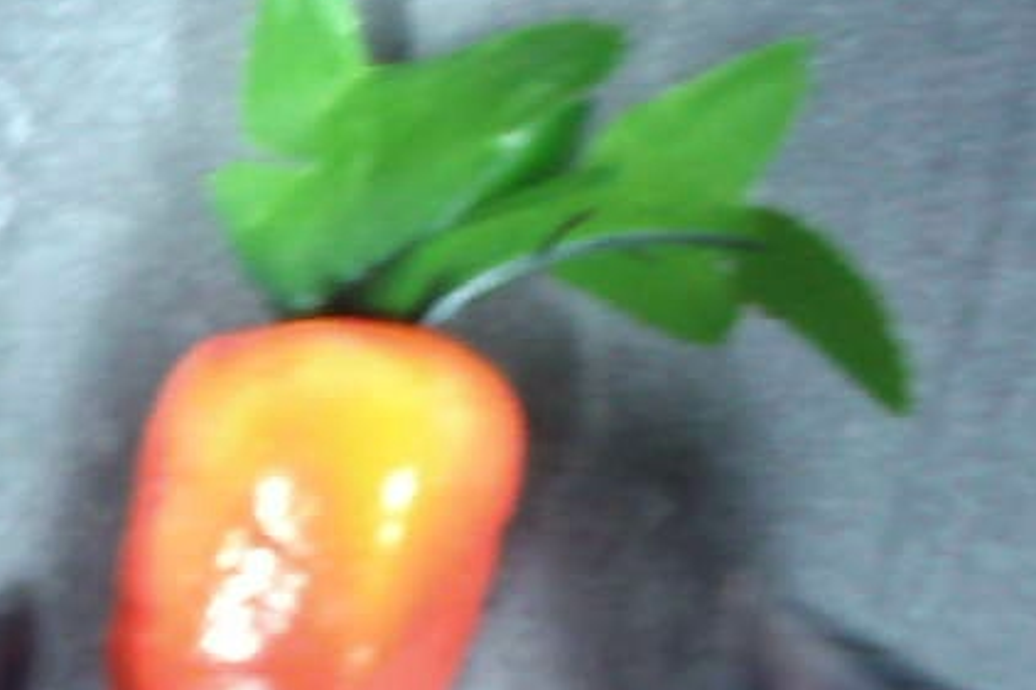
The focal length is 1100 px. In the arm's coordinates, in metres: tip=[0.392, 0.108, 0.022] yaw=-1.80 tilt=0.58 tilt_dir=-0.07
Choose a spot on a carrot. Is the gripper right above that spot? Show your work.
Carrot: at (300, 647)
Going straight down, the gripper lands at: (391, 607)
Offset right in the image ~ -0.006 m
Offset up in the image ~ -0.005 m
Image right, in the arm's axes = (cos(yaw), sin(yaw)) = (cos(-1.80), sin(-1.80)) = (-0.227, -0.974)
Image up, in the arm's axes = (-sin(yaw), cos(yaw)) = (0.974, -0.227)
Move = offset right * image right + offset up * image up = -0.006 * (-0.227, -0.974) + (-0.005) * (0.974, -0.227) = (-0.004, 0.007) m
Goal = tip + move = (0.392, 0.108) + (-0.004, 0.007) = (0.388, 0.115) m
Distance to move = sqrt((-0.004)**2 + 0.007**2) = 0.008 m
Lined up (within 0.02 m)? 0.008 < 0.02, so yes
